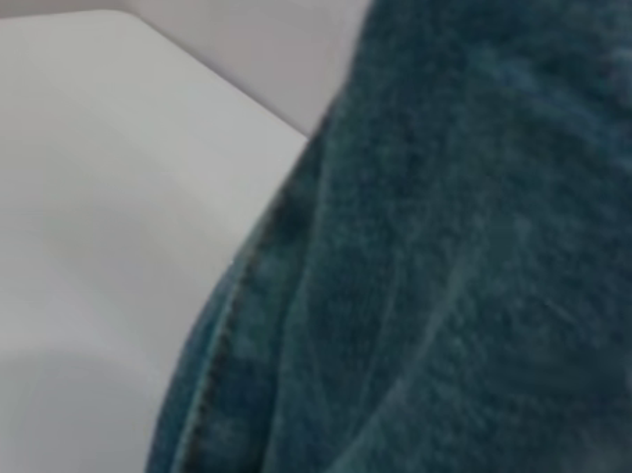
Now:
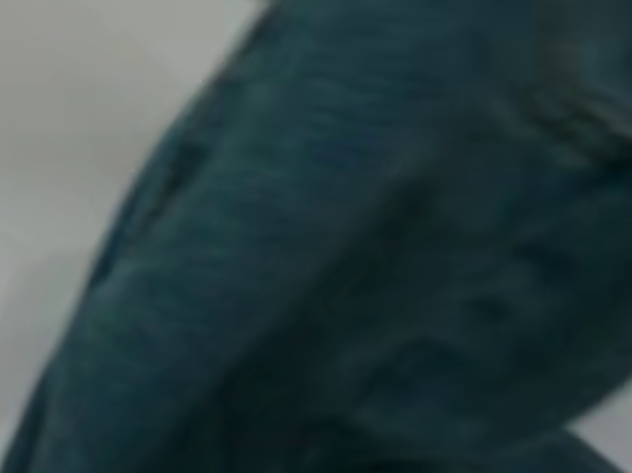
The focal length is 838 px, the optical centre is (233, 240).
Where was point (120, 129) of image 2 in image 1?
[44, 214]
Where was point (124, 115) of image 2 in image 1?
[51, 198]
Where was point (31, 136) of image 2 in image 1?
out of view
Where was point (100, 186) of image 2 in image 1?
[15, 282]
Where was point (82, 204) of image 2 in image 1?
out of view
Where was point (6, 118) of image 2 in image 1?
out of view
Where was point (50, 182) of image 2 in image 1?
out of view
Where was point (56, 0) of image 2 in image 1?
out of view
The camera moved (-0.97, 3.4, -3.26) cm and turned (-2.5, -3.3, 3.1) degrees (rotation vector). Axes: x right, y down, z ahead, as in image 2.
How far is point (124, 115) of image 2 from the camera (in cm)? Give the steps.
Same point in image 1: (51, 198)
Lens distortion: small
With the camera's turn undone = (51, 198) rotated by (2.5, 3.3, -3.1) degrees = (98, 170)
Disparity in y = 170 - 115 = 55 px
Pixels from centre = 170 - 240 = -70 px
Depth = (focal length * move down - pixels from centre * move ahead) / disparity = (838 * 3.4 - (-70) * (-3.26)) / 55 = (2849.2 - 228.2) / 55 = 2621 / 55 = 47.7 cm
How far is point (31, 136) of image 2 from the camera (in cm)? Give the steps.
Same point in image 1: out of view, so can't triangulate
Depth ~ 46.4 cm
